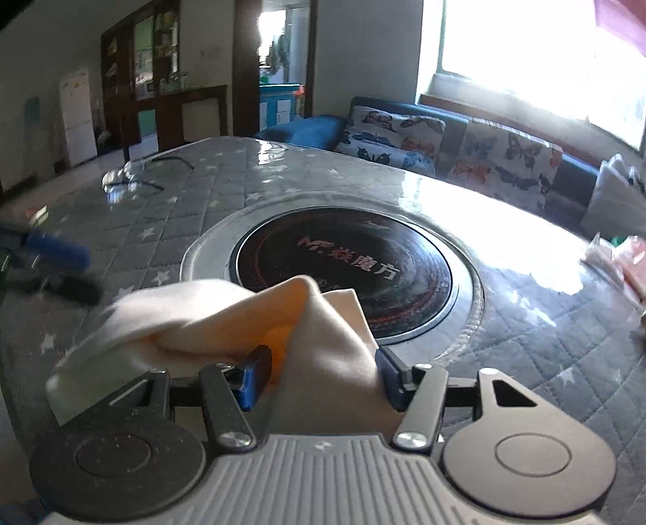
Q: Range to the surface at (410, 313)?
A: 10.0 inches
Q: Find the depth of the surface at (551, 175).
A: 50.1 inches
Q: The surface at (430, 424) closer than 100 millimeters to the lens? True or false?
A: True
